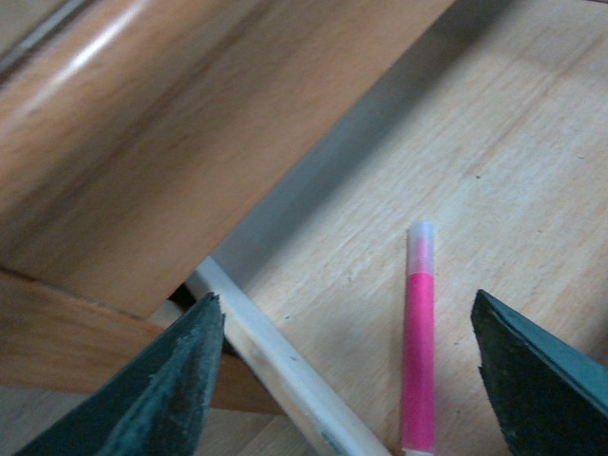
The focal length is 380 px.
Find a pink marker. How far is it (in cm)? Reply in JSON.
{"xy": [418, 365], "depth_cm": 20.4}
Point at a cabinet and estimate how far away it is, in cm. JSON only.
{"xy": [96, 57], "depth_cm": 8.3}
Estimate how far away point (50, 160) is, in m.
0.09
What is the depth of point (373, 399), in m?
0.21
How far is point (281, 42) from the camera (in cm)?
11.8
